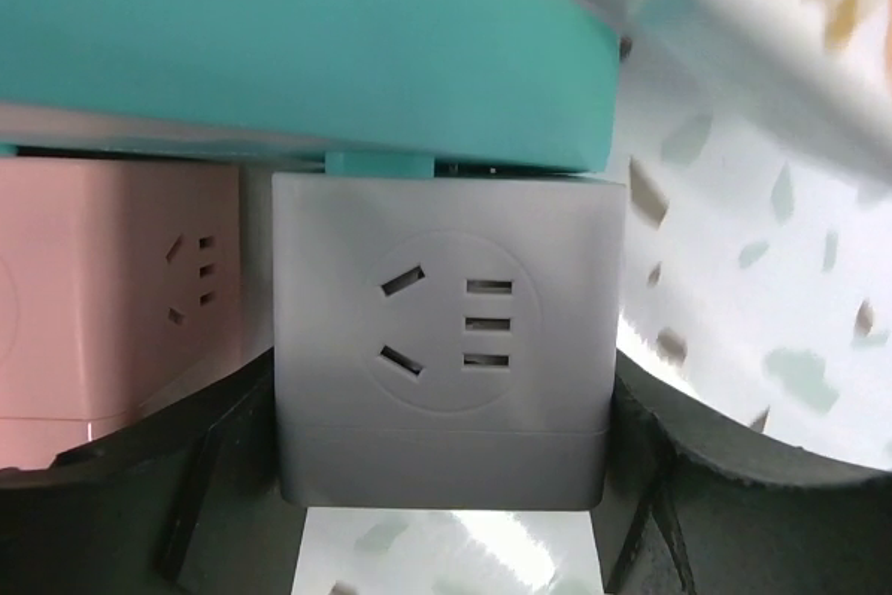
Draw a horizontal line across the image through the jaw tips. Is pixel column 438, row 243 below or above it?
Above.

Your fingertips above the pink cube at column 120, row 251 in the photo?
No.

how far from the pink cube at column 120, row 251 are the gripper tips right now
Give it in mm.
76 mm.

